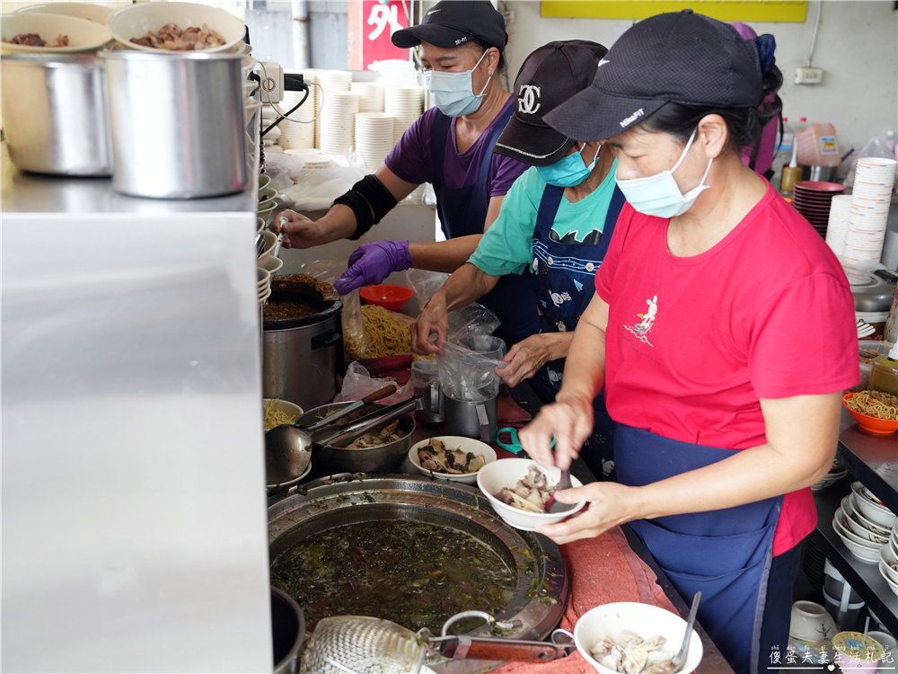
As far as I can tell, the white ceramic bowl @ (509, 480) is 1.72 m from the camera.
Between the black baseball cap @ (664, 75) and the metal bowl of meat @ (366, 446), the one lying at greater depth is the metal bowl of meat.
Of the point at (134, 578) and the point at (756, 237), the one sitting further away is the point at (756, 237).
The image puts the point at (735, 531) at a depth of 1.70 m.
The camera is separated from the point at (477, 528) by 1.72 m.
